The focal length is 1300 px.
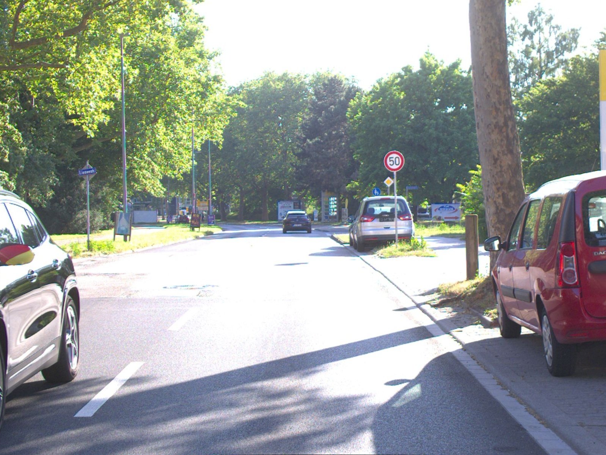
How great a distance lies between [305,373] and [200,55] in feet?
207

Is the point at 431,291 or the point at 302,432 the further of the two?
the point at 431,291

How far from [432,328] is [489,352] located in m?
2.45

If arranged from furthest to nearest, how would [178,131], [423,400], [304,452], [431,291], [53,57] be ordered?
[178,131] > [53,57] > [431,291] > [423,400] > [304,452]

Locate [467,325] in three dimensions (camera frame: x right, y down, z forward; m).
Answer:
(1.93, 1.14, 15.19)

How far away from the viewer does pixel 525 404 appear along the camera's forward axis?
31.3 ft

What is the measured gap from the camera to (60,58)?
5266cm

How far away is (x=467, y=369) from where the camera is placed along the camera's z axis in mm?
11298

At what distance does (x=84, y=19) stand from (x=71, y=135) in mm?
32083

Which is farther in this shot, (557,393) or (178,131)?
(178,131)

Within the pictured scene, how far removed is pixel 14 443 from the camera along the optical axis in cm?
811

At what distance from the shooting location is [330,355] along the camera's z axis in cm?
1253

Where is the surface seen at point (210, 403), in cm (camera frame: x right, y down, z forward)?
(-68, 128, 952)

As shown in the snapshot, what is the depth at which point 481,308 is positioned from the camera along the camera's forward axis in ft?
53.9

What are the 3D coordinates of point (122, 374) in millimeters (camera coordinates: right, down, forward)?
(-1563, 1264, 11234)

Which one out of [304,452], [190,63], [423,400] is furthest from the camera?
[190,63]

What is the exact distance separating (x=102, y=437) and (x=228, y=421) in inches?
38.3

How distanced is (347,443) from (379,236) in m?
32.1

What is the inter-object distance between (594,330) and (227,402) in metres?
2.88

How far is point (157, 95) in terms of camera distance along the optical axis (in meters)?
70.7

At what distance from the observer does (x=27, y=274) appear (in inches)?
354

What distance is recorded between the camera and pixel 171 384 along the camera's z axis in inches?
415

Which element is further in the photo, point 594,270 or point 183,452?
point 594,270
